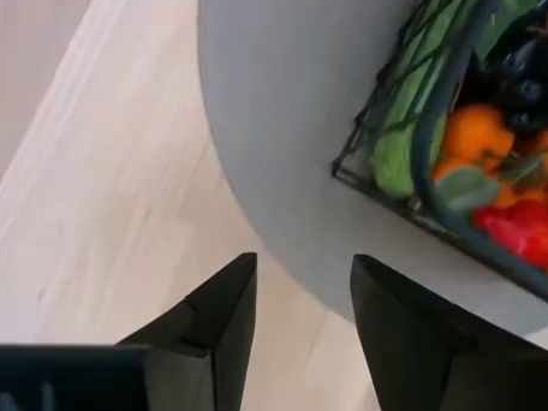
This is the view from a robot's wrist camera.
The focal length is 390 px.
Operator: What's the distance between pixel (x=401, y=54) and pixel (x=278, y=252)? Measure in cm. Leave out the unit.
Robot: 12.8
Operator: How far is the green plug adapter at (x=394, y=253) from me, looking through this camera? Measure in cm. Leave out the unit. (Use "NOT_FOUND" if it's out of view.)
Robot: NOT_FOUND
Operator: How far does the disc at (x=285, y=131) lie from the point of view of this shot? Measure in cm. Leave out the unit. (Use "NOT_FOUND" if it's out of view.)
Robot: 22.1
